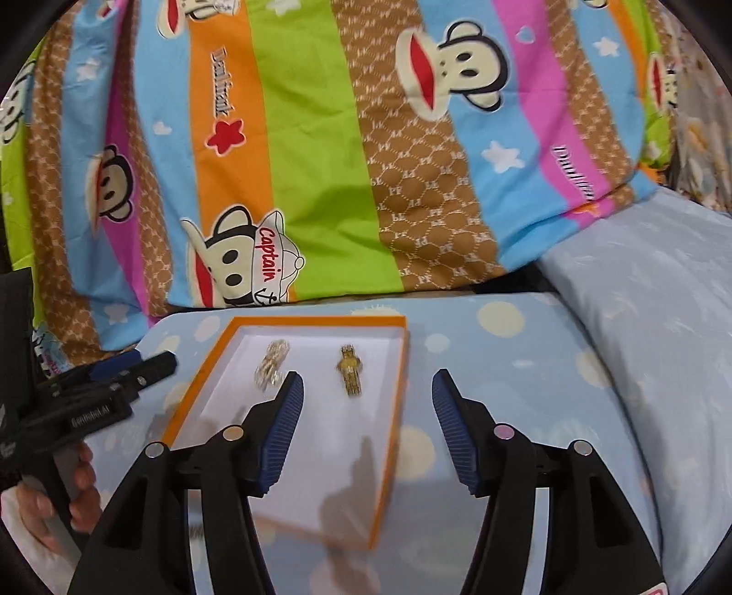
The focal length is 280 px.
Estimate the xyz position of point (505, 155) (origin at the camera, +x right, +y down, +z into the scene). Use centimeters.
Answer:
(20.6, -22.8, 34.4)

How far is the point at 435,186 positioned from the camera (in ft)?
1.17

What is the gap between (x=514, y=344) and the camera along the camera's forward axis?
0.820 ft

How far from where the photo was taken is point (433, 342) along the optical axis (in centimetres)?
27.4

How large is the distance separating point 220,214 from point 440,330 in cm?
36.3

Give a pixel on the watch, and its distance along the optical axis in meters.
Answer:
(349, 370), 0.259 meters

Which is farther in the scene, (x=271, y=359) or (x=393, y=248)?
(x=393, y=248)

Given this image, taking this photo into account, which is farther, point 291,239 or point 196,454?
point 291,239

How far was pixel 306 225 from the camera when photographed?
1.294 ft

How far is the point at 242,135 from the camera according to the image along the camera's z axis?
14.20 inches

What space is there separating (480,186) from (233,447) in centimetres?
40.4

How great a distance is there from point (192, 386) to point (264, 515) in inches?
5.85

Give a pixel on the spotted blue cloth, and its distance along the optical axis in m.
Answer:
(503, 347), 0.251 m

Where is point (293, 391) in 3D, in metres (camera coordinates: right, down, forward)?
(-0.028, 0.032, 0.103)

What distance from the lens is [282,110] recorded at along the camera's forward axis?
35.4 cm

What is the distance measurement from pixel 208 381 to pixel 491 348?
0.961 feet

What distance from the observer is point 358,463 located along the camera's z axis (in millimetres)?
194

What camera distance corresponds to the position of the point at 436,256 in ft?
1.15

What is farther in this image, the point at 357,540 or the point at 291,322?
the point at 291,322
